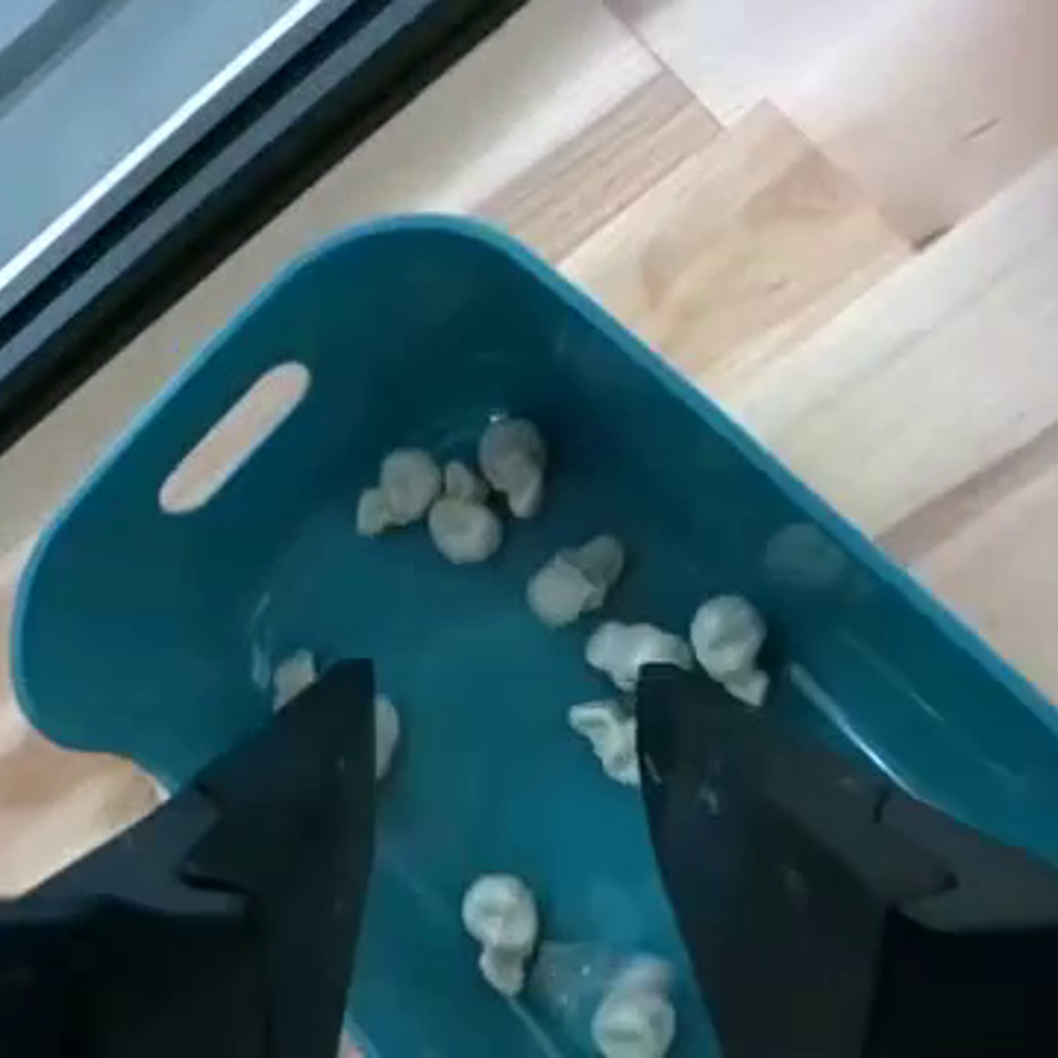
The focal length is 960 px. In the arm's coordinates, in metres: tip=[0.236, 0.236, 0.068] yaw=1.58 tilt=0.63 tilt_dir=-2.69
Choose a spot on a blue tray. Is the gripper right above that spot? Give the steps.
Blue tray: pixel (489, 721)
Where the gripper would land: (591, 719)
Offset right in the picture ≈ -0.019 m
Offset up in the picture ≈ 0.000 m
Picture right, in the arm's axes = (cos(yaw), sin(yaw)) = (cos(1.58), sin(1.58)) = (-0.009, 1.000)
Picture up, in the arm's axes = (-sin(yaw), cos(yaw)) = (-1.000, -0.009)
Move = offset right · picture right + offset up · picture up = -0.019 · (-0.009, 1.000) + 0.000 · (-1.000, -0.009) = (0.000, -0.019) m
Goal = tip + move = (0.236, 0.236) + (0.000, -0.019) = (0.236, 0.217) m
Distance to move = √(0.000² + (-0.019)²) = 0.019 m
Lined up (within 0.02 m)? 0.019 < 0.02, so yes
